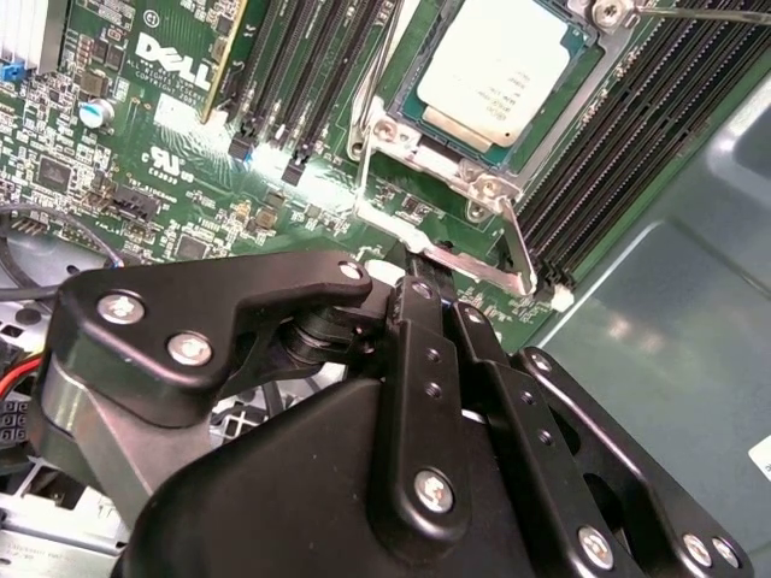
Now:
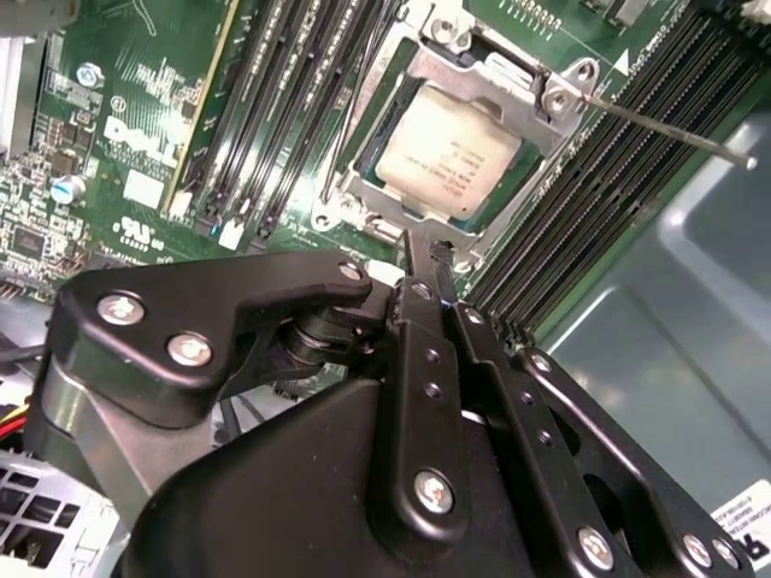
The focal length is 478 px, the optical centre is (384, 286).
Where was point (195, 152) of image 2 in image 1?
[235, 62]
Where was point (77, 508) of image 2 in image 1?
hidden
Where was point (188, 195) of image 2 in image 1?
[223, 114]
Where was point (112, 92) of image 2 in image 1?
[145, 5]
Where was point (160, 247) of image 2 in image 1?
[190, 179]
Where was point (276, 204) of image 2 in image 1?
[312, 129]
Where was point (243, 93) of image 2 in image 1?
[282, 6]
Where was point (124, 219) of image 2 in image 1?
[154, 149]
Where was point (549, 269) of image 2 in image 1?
[591, 203]
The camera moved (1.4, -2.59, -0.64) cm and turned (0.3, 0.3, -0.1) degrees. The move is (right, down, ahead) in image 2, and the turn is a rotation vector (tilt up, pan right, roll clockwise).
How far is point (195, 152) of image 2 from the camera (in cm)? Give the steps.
Same point in image 1: (235, 62)
Lens distortion: small
Without the rotation = (235, 62) rotated by (-0.3, -0.3, 0.1) degrees = (233, 64)
Shift in y = 64 - 152 = -88 px
Pixels from centre = 64 - 286 = -222 px
Depth = (focal length * move down - pixels from centre * move ahead) / shift = (478 * (-2.59) - (-222) * (-0.64)) / (-88) = (-1238.02 - 142.08) / (-88) = -1380.1 / (-88) = 15.7 cm
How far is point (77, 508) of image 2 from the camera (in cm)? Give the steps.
Same point in image 1: hidden, so can't triangulate
Depth ~ 21.2 cm
